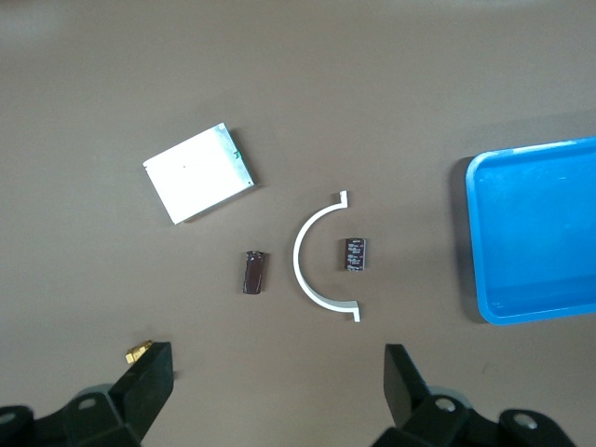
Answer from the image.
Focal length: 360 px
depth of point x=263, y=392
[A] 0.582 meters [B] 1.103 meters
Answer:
[A] 0.582 meters
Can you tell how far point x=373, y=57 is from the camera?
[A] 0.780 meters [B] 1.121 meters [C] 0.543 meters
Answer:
[C] 0.543 meters
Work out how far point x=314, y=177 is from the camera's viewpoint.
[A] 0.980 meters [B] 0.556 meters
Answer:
[B] 0.556 meters
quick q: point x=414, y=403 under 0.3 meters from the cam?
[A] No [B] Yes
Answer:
[B] Yes
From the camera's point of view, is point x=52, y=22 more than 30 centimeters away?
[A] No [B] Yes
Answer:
[B] Yes
